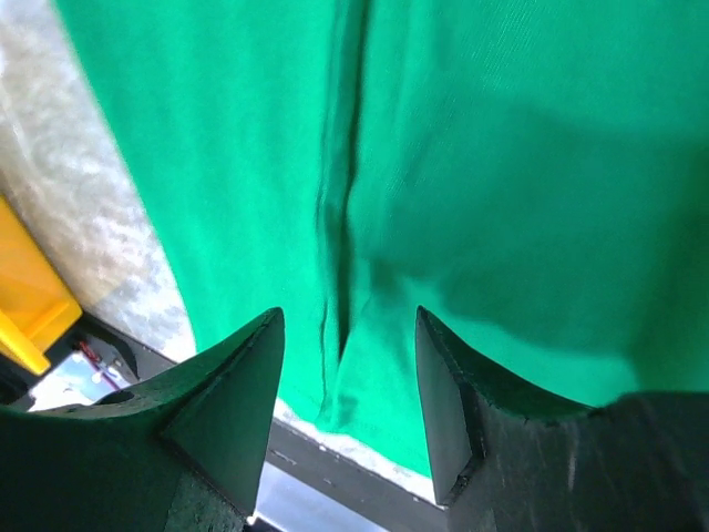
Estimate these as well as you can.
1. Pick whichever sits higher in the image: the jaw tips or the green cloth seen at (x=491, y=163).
the green cloth seen at (x=491, y=163)
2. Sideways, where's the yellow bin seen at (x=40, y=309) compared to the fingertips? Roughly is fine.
left by 26 cm
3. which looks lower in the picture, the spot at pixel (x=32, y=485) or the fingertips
the spot at pixel (x=32, y=485)
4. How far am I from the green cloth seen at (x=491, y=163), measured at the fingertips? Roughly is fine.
about 7 cm
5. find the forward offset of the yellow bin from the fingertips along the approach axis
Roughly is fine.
about 11 cm
